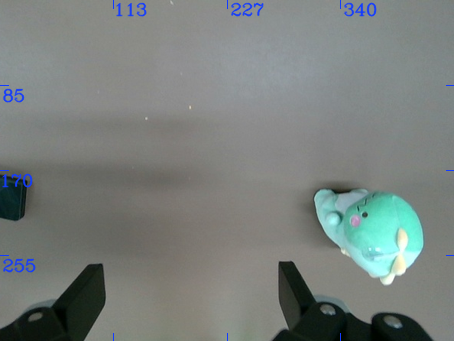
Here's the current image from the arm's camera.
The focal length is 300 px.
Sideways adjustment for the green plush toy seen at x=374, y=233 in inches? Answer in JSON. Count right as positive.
{"right_in": 9.5}

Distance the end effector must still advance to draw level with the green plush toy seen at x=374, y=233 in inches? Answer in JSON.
{"answer_in": 9.3}

